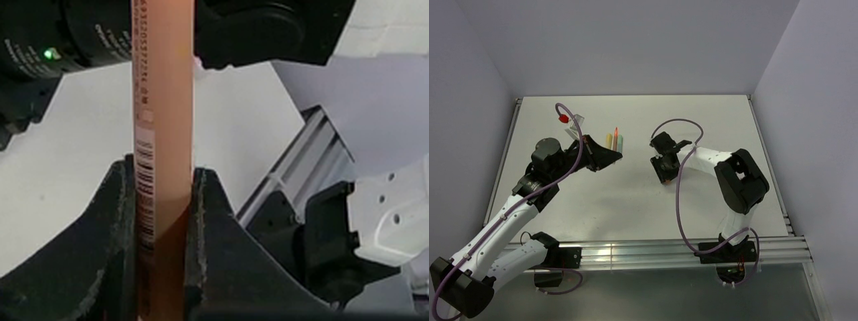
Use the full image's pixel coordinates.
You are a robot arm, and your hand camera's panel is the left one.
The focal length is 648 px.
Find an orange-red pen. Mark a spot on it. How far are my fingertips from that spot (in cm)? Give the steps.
Where the fingertips would meet: at (173, 180), depth ≈ 14.9 cm
Orange-red pen: at (162, 19), depth ≈ 10.8 cm
Forward = object depth − fingertip depth = 10.8 − 14.9 = -4.1 cm
Right of the fingertips ≈ 0.0 cm
Down from the fingertips ≈ -3.2 cm
Distance = √(forward² + right² + down²) = √((-4.1)² + 0.0² + (-3.2)²) = 5.2 cm
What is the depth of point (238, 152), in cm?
69.1
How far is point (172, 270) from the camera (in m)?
0.123
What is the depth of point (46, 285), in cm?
8.3
